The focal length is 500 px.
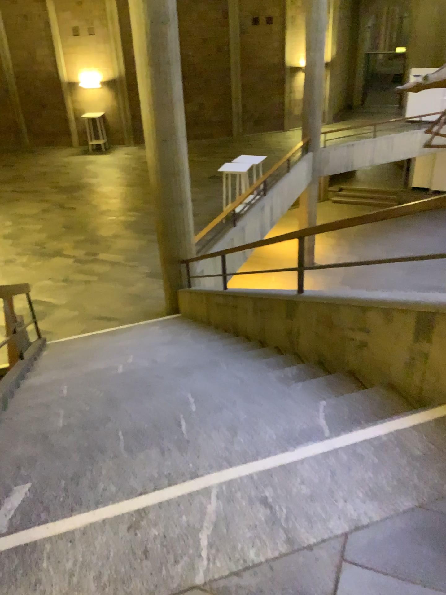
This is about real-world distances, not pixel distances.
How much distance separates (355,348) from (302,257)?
0.88 metres

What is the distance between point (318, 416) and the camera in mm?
2133

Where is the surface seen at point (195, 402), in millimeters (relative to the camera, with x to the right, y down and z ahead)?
(-145, 599, 2680)

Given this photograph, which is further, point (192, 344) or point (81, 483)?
point (192, 344)

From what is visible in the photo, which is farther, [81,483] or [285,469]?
[81,483]

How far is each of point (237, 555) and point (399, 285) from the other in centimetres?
177

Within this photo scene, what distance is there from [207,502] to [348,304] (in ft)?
4.26

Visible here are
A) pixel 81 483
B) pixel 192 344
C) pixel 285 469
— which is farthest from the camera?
pixel 192 344

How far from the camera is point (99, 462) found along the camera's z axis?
80.1 inches

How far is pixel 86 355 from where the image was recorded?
4.69m

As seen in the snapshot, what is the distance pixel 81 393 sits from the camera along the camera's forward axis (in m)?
3.33

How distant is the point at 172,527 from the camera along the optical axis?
151 cm

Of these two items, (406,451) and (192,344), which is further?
(192,344)

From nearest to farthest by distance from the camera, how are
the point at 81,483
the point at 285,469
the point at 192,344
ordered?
the point at 285,469
the point at 81,483
the point at 192,344

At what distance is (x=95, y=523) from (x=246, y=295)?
9.15ft

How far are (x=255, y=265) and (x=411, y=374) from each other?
2.18 m

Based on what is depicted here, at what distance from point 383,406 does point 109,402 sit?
5.30 feet

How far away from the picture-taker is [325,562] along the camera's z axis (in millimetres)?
1380

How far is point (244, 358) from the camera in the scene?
357 cm

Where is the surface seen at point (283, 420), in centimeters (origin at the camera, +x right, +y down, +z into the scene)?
(27, 57, 219)

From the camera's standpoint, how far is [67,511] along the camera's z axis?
1.66 metres

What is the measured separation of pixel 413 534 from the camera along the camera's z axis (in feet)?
4.72

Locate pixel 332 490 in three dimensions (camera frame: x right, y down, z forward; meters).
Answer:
(0.35, 0.64, 1.59)
